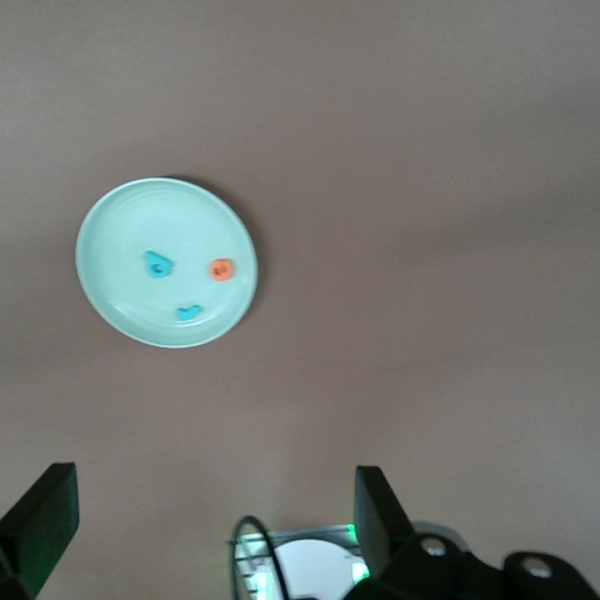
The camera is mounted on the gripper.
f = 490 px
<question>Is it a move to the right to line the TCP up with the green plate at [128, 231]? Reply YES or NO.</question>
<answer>NO</answer>
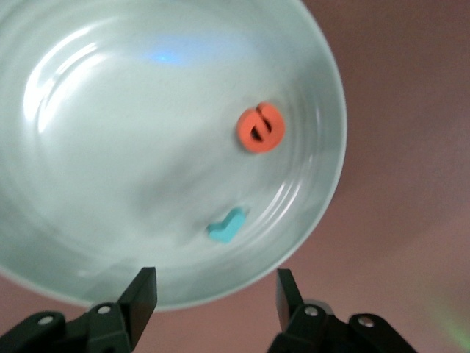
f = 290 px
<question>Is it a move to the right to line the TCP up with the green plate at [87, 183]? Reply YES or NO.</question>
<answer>NO</answer>
